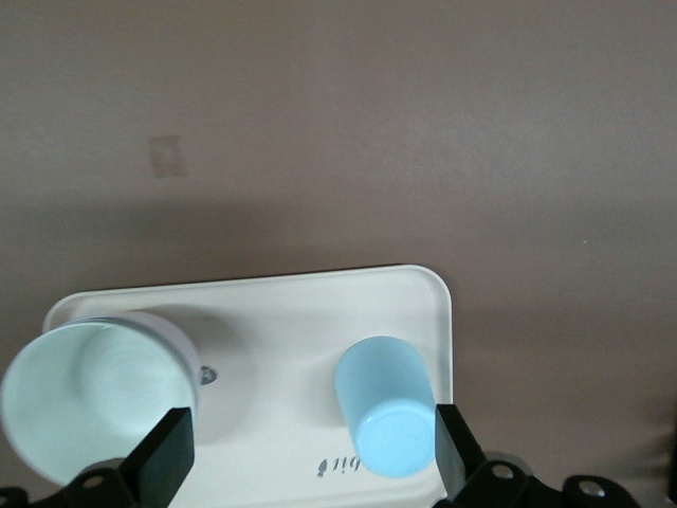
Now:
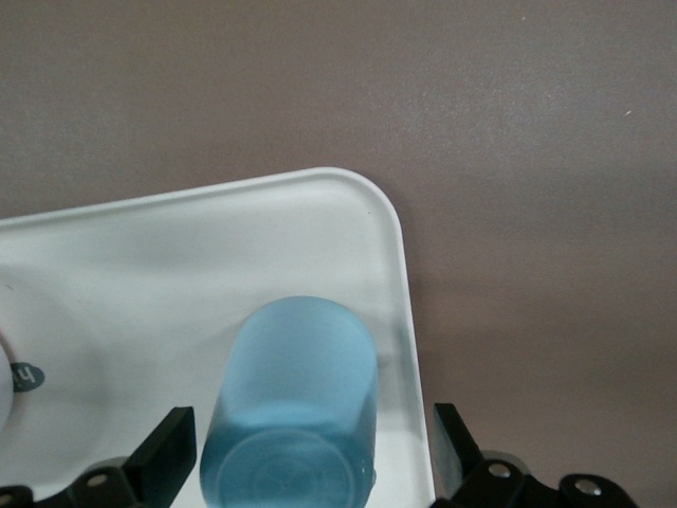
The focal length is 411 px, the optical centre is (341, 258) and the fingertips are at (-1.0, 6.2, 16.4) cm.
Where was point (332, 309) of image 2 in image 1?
[404, 345]
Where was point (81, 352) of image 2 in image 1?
[243, 362]
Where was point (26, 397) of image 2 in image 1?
[205, 387]
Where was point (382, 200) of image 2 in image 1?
[441, 283]
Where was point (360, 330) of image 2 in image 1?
[420, 360]
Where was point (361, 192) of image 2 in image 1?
[428, 277]
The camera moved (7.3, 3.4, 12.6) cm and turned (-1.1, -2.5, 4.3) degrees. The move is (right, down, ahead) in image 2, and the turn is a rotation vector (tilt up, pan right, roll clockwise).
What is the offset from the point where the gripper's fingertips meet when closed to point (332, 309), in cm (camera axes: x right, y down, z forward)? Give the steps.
Match in image 1: (404, 345)
Lens distortion: small
Without the rotation = (404, 345) rotated by (1.1, 2.5, -4.3) degrees = (428, 332)
Disparity in x = 428 - 332 = 96 px
Pixels from centre = 428 - 341 = 87 px
Depth = (focal length * move right - pixels from centre * move ahead) / disparity = (411 * 7.3 - 87 * 12.6) / 96 = (3000.3 - 1096.2) / 96 = 1904.1 / 96 = 19.8 cm
Right of the camera = (x - centre x) * depth / focal length = (332 - 341) * 19.8 / 411 = -0.4 cm
Down from the camera = (y - centre y) * depth / focal length = (309 - 258) * 19.8 / 411 = 2.5 cm
Offset = (right, down, depth) - fingertips = (-0.4, 2.5, 19.8) - (-1.0, 6.2, 16.4) = (0.6, -3.7, 3.4) cm
Is that point where the fingertips would close? no
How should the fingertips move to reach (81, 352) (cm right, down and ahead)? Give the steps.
Match in image 1: (243, 362)
Lens distortion: small
Without the rotation = (243, 362) rotated by (1.1, 2.5, -4.3) degrees = (270, 359)
Disparity in x = 270 - 81 = 189 px
Pixels from centre = 270 - 341 = -71 px
Depth = (focal length * move right - pixels from centre * move ahead) / disparity = (411 * 7.3 - (-71) * 12.6) / 189 = (3000.3 - (-894.6)) / 189 = 3894.9 / 189 = 20.6 cm
Right of the camera: about -13.2 cm
Down from the camera: about 4.8 cm
Offset = (right, down, depth) - fingertips = (-13.2, 4.8, 20.6) - (-1.0, 6.2, 16.4) = (-12.2, -1.4, 4.2) cm
Is that point where the fingertips would close? no
